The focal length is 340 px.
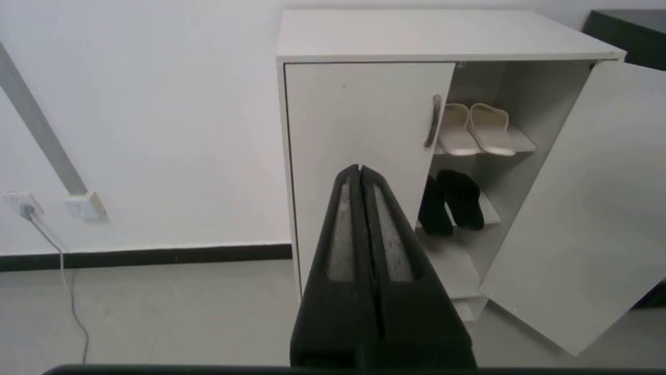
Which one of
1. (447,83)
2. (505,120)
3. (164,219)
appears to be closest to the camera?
(447,83)

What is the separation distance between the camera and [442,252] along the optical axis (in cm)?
103.2

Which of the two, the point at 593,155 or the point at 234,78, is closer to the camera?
the point at 593,155

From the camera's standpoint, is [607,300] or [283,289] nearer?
[607,300]

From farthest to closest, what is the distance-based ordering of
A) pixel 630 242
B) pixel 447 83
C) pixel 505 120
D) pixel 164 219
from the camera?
pixel 164 219
pixel 505 120
pixel 630 242
pixel 447 83

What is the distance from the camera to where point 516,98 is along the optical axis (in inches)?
29.99

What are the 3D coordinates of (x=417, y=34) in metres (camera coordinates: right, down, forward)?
(0.141, -0.254, 0.551)

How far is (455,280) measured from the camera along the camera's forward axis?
96.7 cm

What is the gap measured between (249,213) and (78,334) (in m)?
0.59

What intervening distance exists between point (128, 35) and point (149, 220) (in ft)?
1.76

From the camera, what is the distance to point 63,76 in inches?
29.15

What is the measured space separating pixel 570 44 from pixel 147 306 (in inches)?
47.82

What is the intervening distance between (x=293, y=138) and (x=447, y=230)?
451 millimetres

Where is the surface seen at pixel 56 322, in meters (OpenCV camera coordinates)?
(-0.806, 0.384, 1.005)

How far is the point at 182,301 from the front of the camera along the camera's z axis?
3.463 ft

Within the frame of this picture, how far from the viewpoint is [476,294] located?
0.94m

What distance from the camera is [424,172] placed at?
0.62 meters

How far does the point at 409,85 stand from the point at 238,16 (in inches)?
15.96

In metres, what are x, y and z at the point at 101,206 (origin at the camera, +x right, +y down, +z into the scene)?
(-0.656, 0.042, 0.976)

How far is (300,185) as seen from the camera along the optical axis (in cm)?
60.6

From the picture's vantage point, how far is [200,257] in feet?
3.72

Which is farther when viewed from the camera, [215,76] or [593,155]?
[215,76]

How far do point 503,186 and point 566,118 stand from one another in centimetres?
25.3
